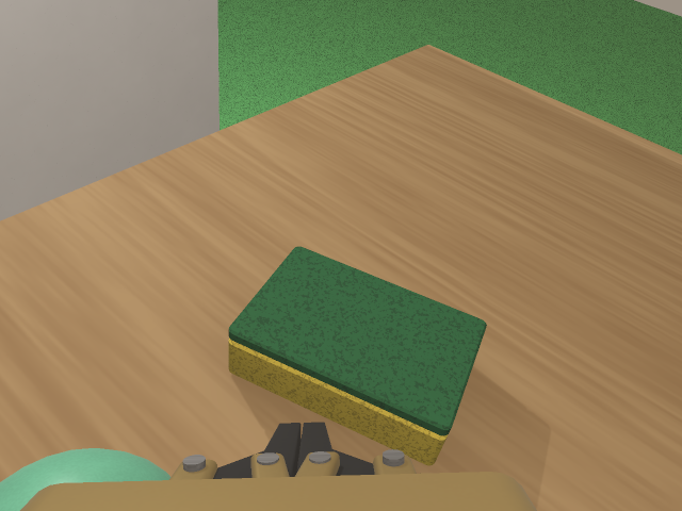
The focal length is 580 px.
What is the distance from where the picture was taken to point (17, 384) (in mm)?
234

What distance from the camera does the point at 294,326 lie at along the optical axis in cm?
23.7

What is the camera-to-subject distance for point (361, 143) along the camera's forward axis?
16.00 inches

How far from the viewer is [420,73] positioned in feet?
1.654

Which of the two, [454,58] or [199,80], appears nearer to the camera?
[454,58]

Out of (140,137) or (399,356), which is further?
(140,137)

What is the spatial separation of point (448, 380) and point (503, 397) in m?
0.048

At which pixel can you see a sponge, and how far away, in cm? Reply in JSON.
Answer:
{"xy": [358, 351], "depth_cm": 23.2}

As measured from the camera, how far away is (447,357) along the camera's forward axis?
0.772 ft

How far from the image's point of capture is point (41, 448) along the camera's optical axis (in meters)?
0.216

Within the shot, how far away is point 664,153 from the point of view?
0.454 metres

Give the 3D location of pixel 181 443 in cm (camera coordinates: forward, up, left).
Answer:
(22.5, -7.3, 6.2)

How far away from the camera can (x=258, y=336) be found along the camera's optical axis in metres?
0.231

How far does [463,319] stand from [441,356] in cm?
2.4

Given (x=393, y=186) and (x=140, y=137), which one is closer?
(x=393, y=186)

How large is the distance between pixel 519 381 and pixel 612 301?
0.089 metres

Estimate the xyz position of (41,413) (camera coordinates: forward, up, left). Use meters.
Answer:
(0.226, -0.062, 0.117)
